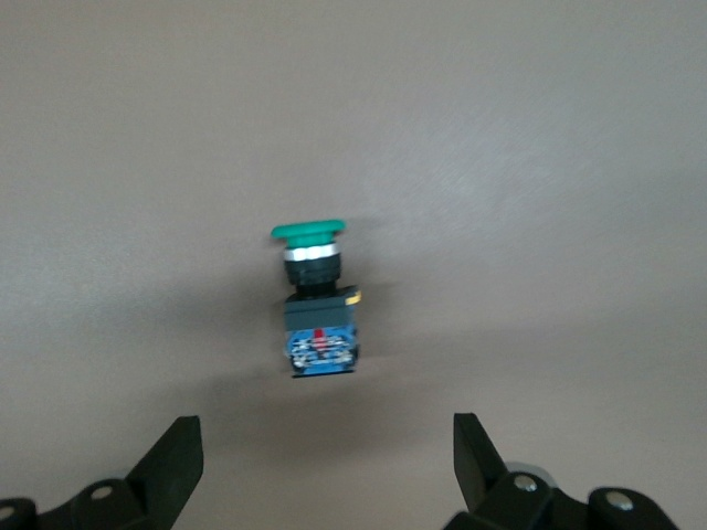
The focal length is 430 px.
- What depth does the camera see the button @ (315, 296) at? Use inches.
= 8.5
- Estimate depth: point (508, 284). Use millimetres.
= 232
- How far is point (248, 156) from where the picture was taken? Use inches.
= 9.2
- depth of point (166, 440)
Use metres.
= 0.130
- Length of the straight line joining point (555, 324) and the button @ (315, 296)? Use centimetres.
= 13.1
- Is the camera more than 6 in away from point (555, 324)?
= Yes
